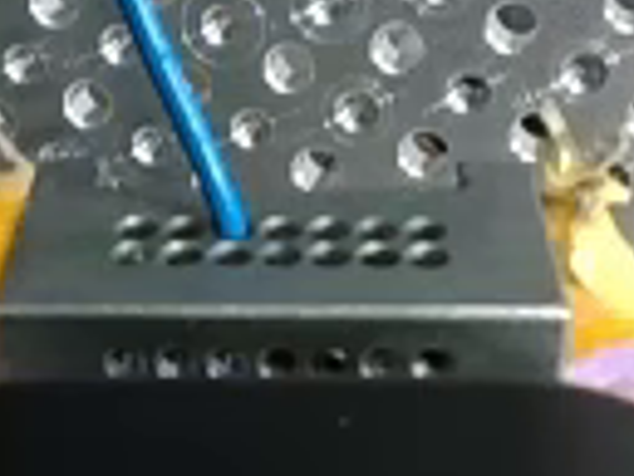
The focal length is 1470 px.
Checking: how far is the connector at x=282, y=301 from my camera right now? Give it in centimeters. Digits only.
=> 11.2
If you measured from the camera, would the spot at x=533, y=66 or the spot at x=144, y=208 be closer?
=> spot at x=144, y=208
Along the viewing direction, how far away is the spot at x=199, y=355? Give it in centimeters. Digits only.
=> 11.3
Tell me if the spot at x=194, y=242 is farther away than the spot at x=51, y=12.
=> no
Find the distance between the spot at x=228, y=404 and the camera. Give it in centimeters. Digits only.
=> 9.0
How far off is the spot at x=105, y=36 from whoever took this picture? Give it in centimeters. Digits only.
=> 26.4
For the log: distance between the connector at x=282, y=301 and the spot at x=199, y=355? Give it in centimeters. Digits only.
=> 0.8
